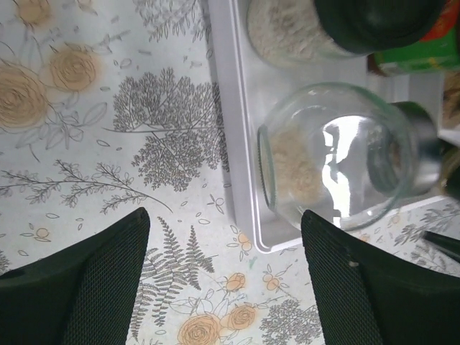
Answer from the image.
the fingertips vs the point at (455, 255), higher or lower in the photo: Higher.
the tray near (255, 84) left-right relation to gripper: Right.
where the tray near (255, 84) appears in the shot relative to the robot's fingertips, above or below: Above.
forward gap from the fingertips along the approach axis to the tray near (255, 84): 12.6 cm.
